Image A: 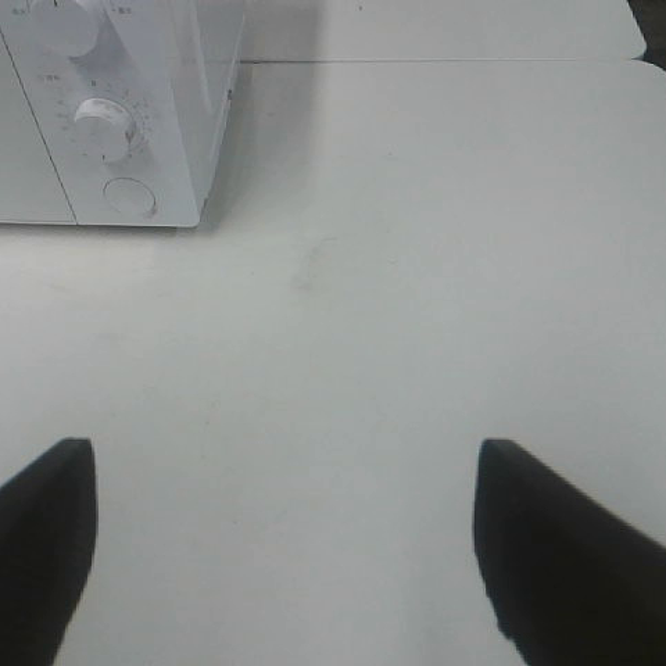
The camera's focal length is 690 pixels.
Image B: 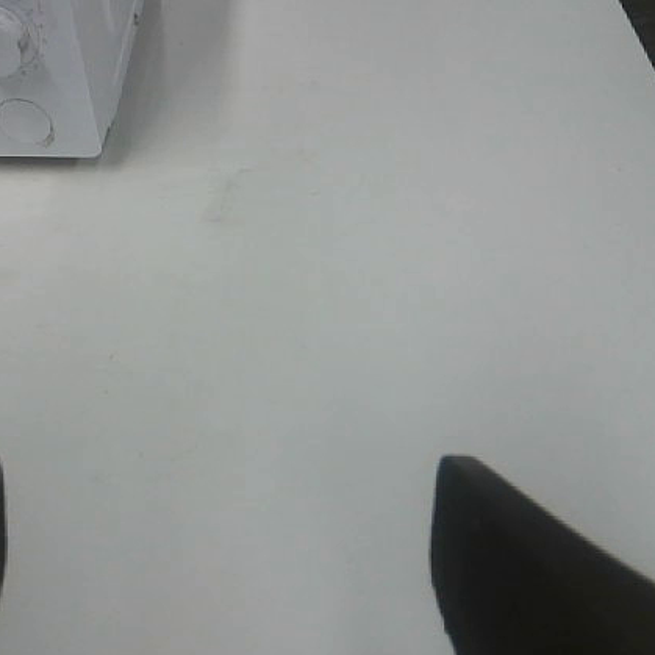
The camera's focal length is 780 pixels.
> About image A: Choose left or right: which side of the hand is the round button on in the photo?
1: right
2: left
2
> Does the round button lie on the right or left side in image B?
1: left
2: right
1
